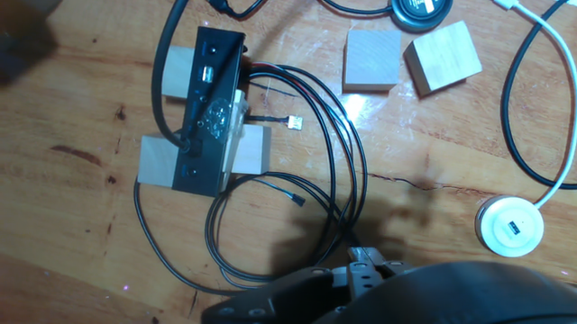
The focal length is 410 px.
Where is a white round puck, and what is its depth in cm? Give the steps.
Location: (509, 226)
Endpoints: (509, 196), (509, 256)
Size in the image = 256 - 196 = 60 px
Actual size ~ 6.0 cm
Depth = focal length * actual size / size in the image = 410 * 6.0 / 60 = 41.0 cm
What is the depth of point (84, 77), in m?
0.46
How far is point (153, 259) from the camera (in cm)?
45.9
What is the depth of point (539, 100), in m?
0.41
